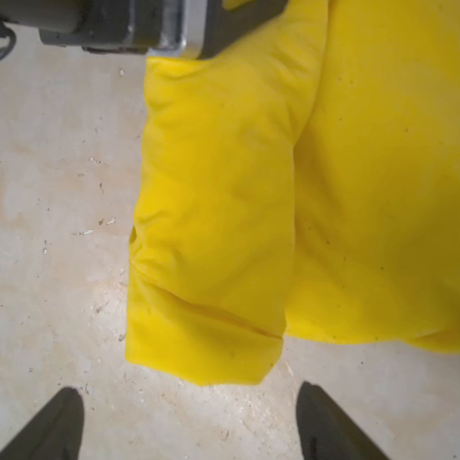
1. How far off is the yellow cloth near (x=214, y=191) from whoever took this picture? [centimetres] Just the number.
13.6
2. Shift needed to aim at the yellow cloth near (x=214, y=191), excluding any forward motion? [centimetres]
right: 0.4 and up: 3.4
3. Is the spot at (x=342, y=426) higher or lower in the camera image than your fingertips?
lower
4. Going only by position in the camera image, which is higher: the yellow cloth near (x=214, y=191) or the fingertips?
the yellow cloth near (x=214, y=191)
